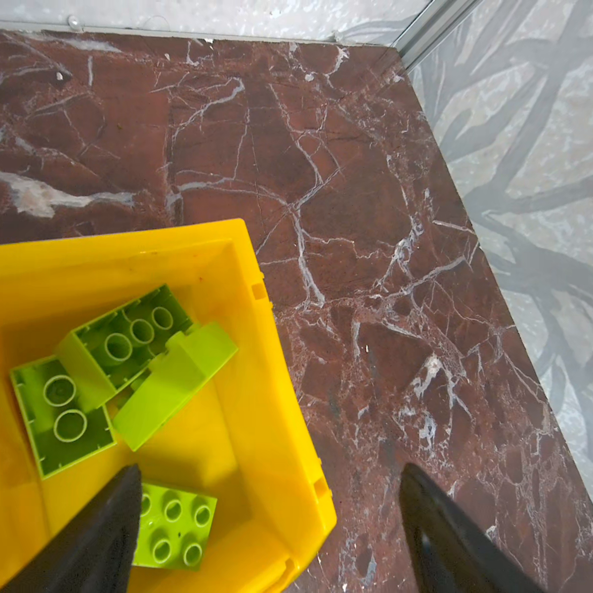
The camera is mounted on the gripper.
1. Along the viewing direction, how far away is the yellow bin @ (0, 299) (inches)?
5.0 inches
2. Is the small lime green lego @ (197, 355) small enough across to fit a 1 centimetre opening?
no
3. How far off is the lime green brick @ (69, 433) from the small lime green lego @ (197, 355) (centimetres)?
7.1 centimetres
